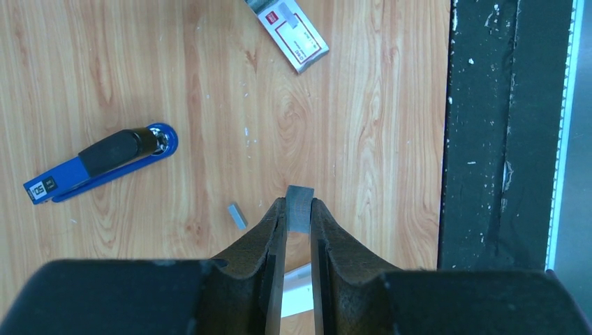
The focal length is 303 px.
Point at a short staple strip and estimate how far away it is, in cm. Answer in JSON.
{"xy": [299, 207], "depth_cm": 14.3}
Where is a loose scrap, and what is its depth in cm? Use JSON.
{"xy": [237, 215], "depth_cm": 32.2}
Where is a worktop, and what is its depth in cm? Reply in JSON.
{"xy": [363, 139], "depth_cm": 32.3}
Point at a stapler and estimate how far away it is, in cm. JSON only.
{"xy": [98, 162], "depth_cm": 26.9}
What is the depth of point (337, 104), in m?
0.32
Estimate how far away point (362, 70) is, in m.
0.31
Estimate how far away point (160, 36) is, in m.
0.31
